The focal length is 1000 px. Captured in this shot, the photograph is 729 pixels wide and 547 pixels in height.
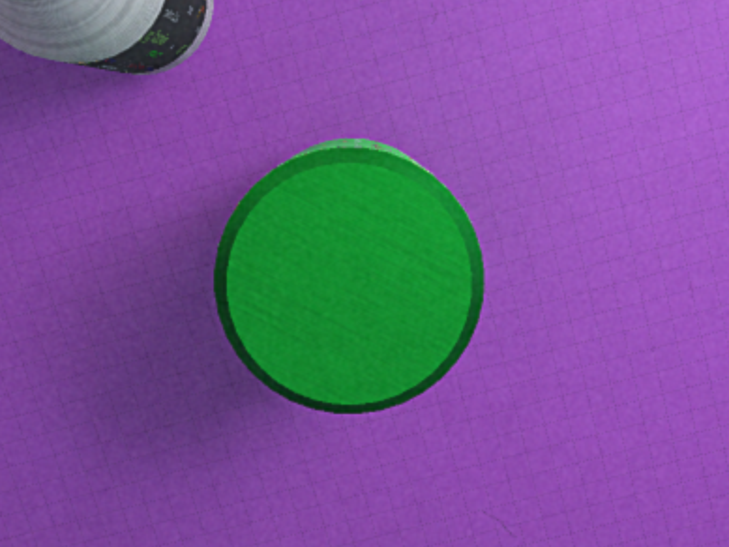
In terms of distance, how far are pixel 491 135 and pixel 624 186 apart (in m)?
0.054

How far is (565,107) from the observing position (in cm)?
37.1

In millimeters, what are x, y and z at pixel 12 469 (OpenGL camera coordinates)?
(-139, -77, -391)

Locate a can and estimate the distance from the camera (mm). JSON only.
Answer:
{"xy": [349, 278], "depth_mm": 268}

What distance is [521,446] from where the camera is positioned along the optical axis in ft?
1.282

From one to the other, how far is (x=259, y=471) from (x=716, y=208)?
20.2 centimetres

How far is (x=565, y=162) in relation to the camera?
374 mm

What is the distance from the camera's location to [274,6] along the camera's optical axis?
0.364m

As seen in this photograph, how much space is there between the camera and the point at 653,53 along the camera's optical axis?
36.8 cm

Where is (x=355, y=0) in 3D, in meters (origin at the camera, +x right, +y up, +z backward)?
(-0.003, 0.098, -0.364)

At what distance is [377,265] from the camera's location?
0.879 feet

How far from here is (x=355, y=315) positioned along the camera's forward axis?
0.270m

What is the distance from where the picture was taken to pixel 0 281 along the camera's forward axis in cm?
37.9

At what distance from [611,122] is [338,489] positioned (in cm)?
17.5
